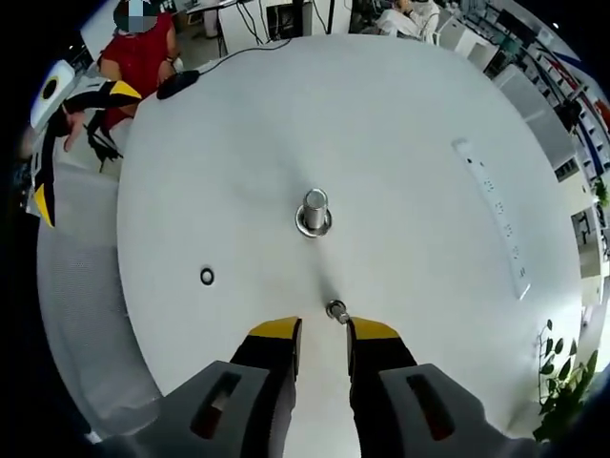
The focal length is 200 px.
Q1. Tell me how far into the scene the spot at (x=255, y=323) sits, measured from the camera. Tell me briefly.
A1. It's about 19.2 centimetres away.

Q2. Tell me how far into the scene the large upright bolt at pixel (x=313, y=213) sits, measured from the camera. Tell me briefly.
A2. It's about 15.9 centimetres away.

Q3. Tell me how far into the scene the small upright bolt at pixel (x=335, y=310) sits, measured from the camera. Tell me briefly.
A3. It's about 18.5 centimetres away.

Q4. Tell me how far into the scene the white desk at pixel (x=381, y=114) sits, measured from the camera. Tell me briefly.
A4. It's about 26.5 centimetres away.

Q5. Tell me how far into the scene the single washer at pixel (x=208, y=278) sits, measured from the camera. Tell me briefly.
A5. It's about 20.2 centimetres away.

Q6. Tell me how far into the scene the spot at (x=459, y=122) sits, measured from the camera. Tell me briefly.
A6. It's about 27.8 centimetres away.

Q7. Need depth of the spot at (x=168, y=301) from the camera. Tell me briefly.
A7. Estimated at 19.2 centimetres.

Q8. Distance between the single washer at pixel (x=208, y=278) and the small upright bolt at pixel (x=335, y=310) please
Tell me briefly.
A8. 14.3 centimetres or so.

